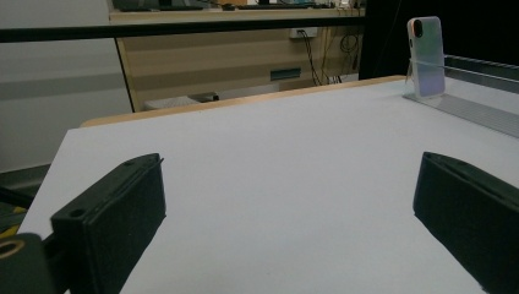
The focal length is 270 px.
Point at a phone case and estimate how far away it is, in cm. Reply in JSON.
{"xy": [426, 42], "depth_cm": 48.7}
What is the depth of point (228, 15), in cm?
138.4
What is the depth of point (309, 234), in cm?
21.5
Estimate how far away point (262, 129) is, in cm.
39.8
